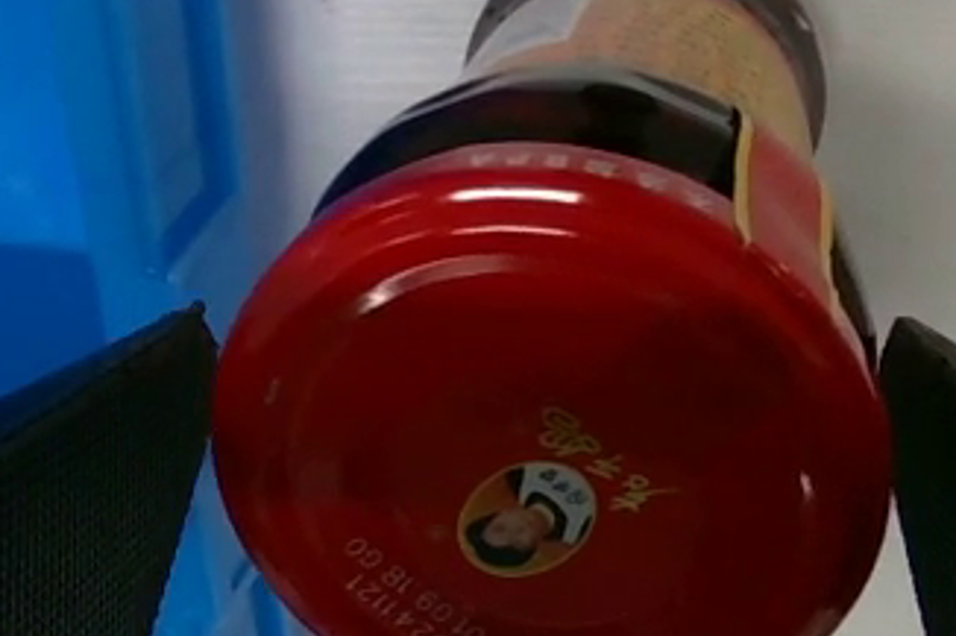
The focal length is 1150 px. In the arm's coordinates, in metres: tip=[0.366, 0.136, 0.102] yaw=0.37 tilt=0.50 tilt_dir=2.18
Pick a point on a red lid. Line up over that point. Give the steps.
Red lid: at (549, 446)
Going straight down, the gripper lands at: (544, 341)
Error right in the image ≈ 0.009 m
Error up in the image ≈ 0.014 m (measured in the arm's xy plane; from this camera angle, the point appears below the landing spot)
Image right, in the arm's axes = (cos(yaw), sin(yaw)) = (cos(0.37), sin(0.37)) = (0.932, 0.362)
Image up, in the arm's axes = (-sin(yaw), cos(yaw)) = (-0.362, 0.932)
Move = error right * image right + error up * image up = 0.009 * (0.932, 0.362) + 0.014 * (-0.362, 0.932) = (0.003, 0.016) m
Target = tip + move = (0.366, 0.136) + (0.003, 0.016) = (0.369, 0.152) m
Distance to move = sqrt(0.003^2 + 0.016^2) = 0.016 m
Lined up to begin with (within 0.02 m)? 0.016 < 0.02, so yes
